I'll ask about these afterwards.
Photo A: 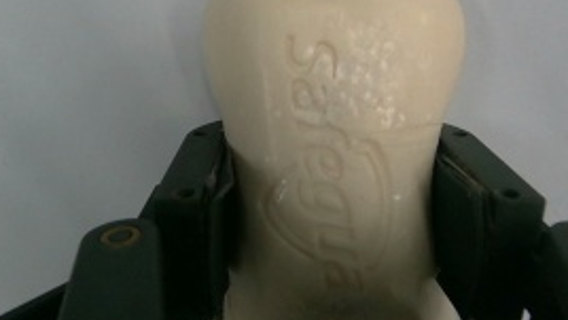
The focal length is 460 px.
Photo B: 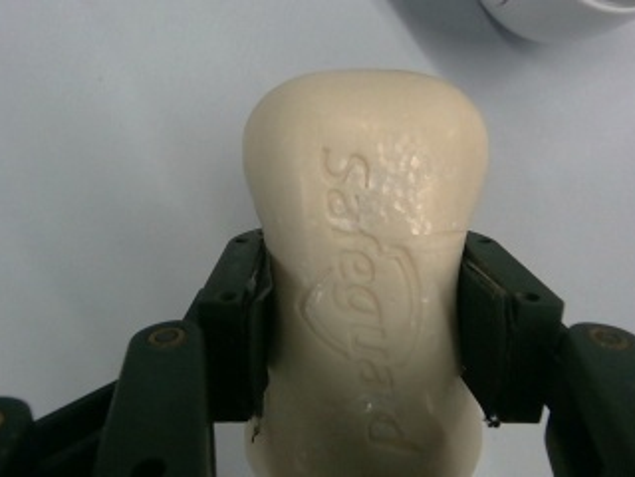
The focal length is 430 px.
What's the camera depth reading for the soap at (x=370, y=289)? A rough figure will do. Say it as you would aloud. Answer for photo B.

Seven centimetres

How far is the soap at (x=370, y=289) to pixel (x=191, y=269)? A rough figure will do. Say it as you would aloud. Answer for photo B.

Eleven centimetres

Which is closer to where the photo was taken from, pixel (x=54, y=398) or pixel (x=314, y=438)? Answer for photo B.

Pixel (x=314, y=438)

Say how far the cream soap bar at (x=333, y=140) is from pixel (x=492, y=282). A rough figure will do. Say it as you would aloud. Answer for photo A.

Three centimetres

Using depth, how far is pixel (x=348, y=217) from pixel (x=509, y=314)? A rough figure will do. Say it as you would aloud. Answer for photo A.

Three centimetres

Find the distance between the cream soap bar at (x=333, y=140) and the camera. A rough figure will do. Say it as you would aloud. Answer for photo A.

Seven centimetres

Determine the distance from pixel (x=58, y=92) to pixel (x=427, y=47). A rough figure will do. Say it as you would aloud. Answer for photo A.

Nine centimetres

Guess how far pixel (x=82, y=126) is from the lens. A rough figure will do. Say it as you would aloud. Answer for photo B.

Sixteen centimetres

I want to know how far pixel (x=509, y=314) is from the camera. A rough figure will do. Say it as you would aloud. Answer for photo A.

Seven centimetres

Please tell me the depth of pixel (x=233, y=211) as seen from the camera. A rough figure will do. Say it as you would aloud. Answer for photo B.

Seventeen centimetres

